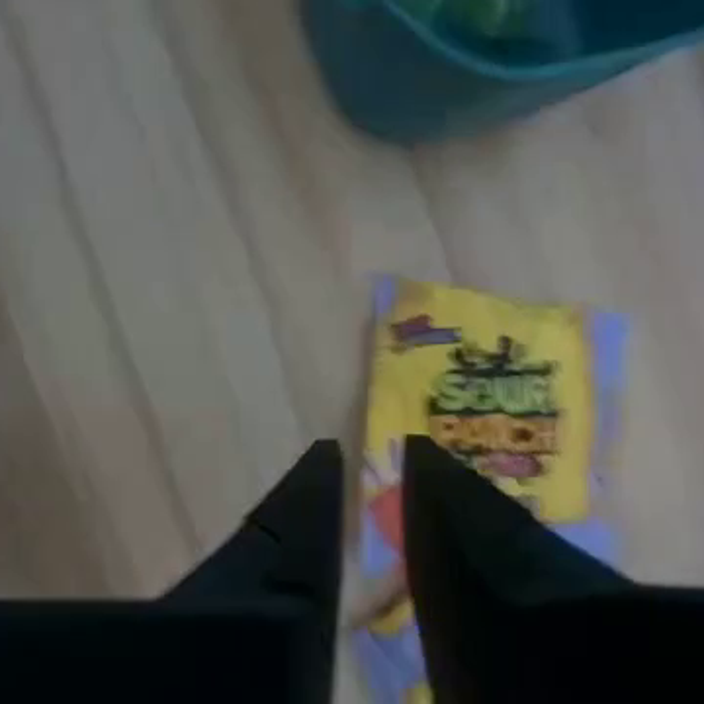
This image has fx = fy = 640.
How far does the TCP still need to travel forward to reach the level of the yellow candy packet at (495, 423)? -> ~6.6 centimetres.
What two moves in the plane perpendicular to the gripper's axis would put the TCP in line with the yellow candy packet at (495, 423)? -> 4.6 centimetres to the right, 2.5 centimetres down.
